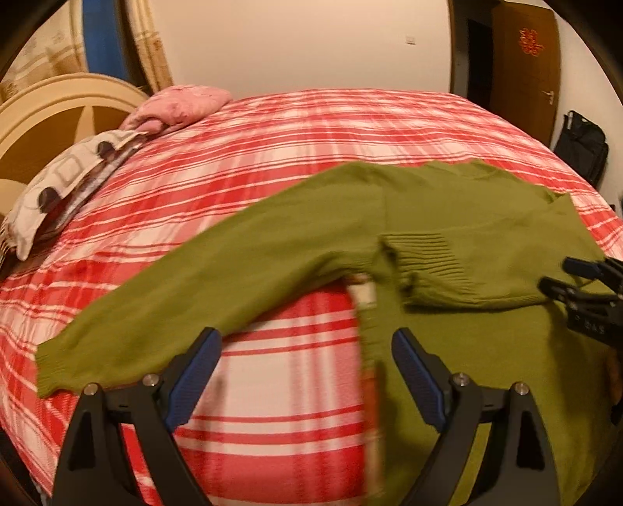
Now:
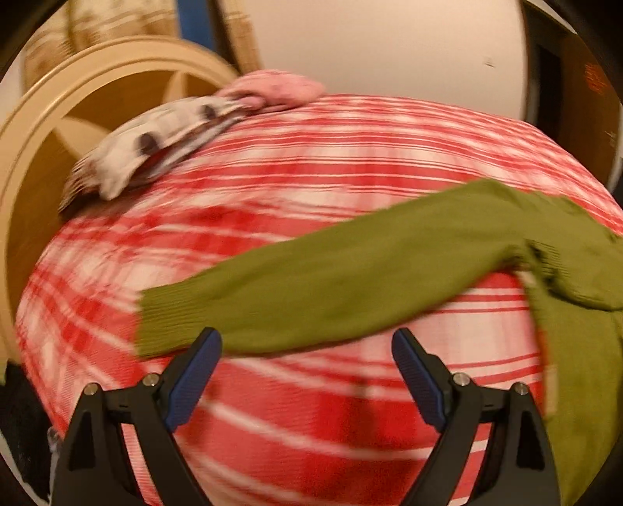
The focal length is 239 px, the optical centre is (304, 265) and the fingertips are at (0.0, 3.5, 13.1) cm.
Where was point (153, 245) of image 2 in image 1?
[48, 302]
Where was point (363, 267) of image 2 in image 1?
[154, 310]
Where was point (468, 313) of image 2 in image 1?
[251, 355]
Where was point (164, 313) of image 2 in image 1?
[47, 363]
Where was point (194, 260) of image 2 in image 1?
[66, 314]
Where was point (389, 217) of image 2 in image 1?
[198, 245]
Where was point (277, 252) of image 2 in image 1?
[106, 302]
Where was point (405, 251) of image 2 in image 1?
[197, 285]
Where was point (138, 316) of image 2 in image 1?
[37, 366]
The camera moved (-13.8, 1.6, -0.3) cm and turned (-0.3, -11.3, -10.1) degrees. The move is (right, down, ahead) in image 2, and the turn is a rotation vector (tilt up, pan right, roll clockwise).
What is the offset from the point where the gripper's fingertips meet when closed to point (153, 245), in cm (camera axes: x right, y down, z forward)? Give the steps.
In image 1: (48, 302)
Lens distortion: too large to triangulate
Depth by eye ~ 25.8 cm
Right of the camera ~ -19.1 cm
Down from the camera ~ -2.5 cm
From the fingertips = (right, down, depth) - fingertips = (-19.1, -2.5, 25.8) - (0.0, 3.5, 13.1) = (-19.1, -6.0, 12.7) cm
Between the fingers? no
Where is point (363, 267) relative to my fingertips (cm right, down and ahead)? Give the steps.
In image 1: (154, 310)
Lens distortion: too large to triangulate
Depth by eye ~ 18.6 cm
Right of the camera = (x - centre x) * depth / focal length = (363 - 304) * 18.6 / 239 = 4.6 cm
Down from the camera = (y - centre y) * depth / focal length = (267 - 265) * 18.6 / 239 = 0.2 cm
From the fingertips = (right, down, depth) - fingertips = (4.6, 0.2, 18.6) - (0.0, 3.5, 13.1) = (4.6, -3.3, 5.5) cm
Between the fingers? no
